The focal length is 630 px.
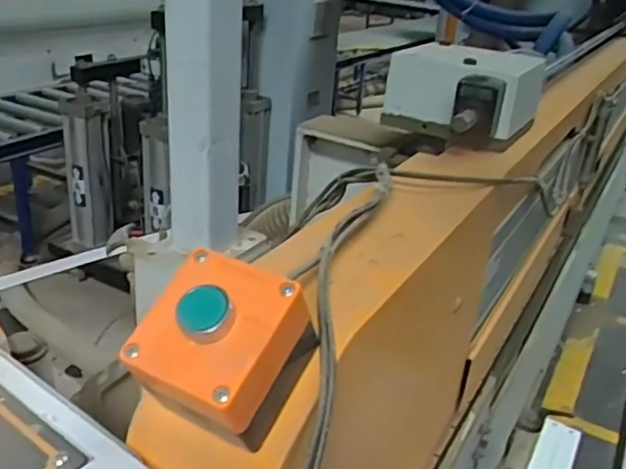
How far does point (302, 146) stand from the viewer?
0.92 metres

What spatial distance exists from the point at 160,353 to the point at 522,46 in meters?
1.66

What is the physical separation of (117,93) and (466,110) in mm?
2185

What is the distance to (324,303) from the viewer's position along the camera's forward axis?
39.5cm

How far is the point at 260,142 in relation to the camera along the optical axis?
272.1cm

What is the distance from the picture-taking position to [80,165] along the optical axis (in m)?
2.51

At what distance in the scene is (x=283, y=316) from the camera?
32.2cm

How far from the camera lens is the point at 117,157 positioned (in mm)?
2678

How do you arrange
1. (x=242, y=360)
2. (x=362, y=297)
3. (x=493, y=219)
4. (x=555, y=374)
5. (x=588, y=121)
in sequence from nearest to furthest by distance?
1. (x=242, y=360)
2. (x=362, y=297)
3. (x=493, y=219)
4. (x=588, y=121)
5. (x=555, y=374)

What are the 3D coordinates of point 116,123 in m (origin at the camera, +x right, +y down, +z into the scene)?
(-0.824, -0.464, 2.625)

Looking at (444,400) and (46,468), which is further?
(444,400)

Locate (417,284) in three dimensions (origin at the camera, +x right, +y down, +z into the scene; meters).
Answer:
(0.131, 0.062, 0.789)

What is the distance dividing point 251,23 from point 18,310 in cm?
151.5

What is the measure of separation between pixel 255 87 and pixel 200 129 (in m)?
2.05

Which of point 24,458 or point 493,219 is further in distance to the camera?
point 493,219

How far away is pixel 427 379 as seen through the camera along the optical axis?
79.8 centimetres

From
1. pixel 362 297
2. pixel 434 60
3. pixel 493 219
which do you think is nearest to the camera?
pixel 362 297

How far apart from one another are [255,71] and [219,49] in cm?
206.0

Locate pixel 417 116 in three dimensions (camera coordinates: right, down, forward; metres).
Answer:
(0.128, -0.144, 0.773)

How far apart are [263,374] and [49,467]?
0.12 meters

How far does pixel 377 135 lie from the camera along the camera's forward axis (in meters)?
0.84

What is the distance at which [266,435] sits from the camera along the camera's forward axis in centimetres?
34.9

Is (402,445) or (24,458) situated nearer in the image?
(24,458)
